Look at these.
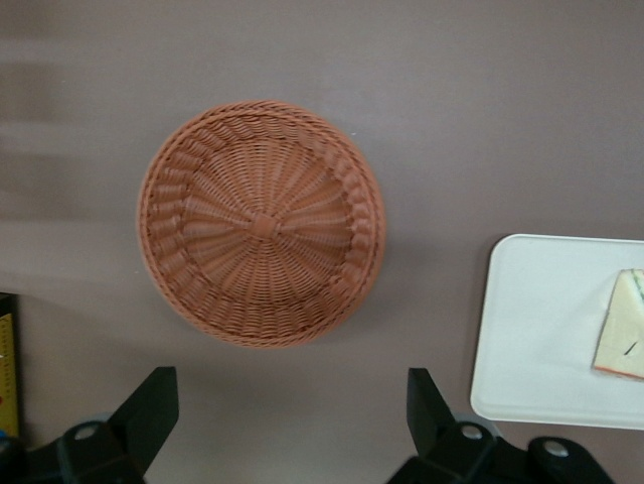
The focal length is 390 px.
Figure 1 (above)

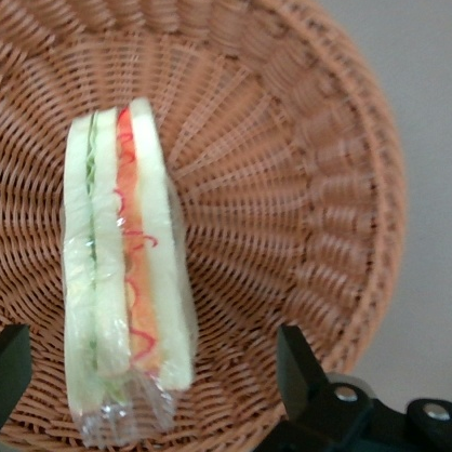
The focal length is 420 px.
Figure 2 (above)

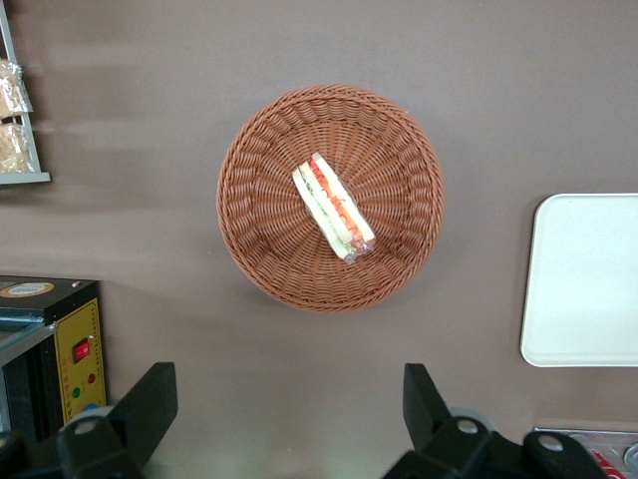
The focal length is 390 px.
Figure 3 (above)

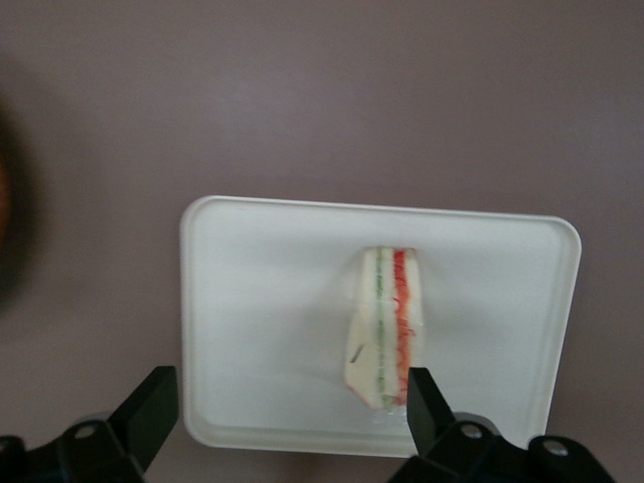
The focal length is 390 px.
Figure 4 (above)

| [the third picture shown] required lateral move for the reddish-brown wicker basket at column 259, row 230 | left |
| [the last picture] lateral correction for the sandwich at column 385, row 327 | right |
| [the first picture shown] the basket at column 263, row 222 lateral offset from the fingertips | 0.064 m left |
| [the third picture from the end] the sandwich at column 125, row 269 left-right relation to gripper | left |
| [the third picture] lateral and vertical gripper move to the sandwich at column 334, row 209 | 0.029 m right and 0.045 m up |
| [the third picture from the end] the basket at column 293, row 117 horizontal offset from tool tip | 0.075 m right |
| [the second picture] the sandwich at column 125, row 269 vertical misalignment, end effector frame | 0.021 m up |
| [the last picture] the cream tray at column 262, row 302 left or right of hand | left |
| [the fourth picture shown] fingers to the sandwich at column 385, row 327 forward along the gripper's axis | 0.159 m |
